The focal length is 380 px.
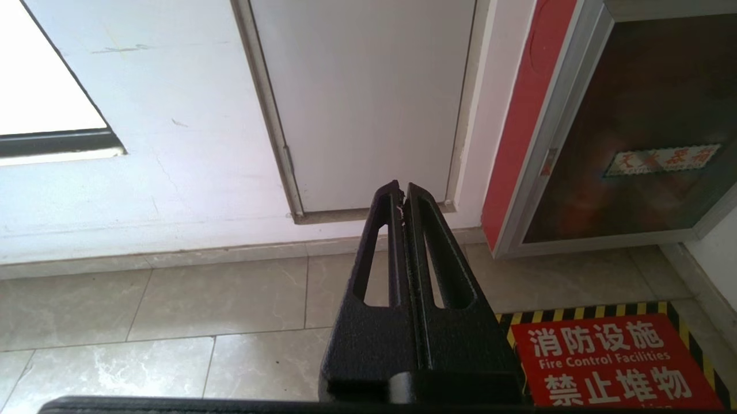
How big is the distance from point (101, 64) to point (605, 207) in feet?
4.531

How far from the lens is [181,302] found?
1.368 metres

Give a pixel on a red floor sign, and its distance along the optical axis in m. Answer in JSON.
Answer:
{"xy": [611, 363], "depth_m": 1.139}

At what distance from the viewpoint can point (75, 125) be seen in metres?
1.083

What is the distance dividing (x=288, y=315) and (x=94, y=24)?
970 mm

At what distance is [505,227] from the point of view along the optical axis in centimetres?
111.9

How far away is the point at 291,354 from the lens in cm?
121.2

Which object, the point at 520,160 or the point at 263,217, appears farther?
the point at 263,217

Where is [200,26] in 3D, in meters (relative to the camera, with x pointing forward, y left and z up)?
(0.834, 0.380, 0.409)

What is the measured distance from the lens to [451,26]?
2.928 ft

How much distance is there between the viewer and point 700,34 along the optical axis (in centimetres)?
71.4

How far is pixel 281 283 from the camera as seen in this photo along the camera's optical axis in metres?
1.387

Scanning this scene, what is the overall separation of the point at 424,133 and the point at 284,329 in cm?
79.2

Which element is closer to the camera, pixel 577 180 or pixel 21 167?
pixel 577 180

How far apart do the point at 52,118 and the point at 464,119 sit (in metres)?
1.183

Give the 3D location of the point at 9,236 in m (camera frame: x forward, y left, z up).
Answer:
(1.322, 1.287, -0.099)

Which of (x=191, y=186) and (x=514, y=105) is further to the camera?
(x=191, y=186)

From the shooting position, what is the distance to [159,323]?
1324 millimetres
